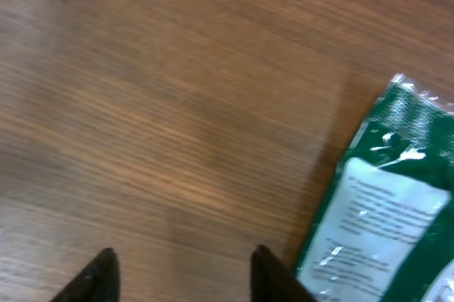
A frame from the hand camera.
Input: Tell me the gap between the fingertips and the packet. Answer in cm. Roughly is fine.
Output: Roughly 14 centimeters.
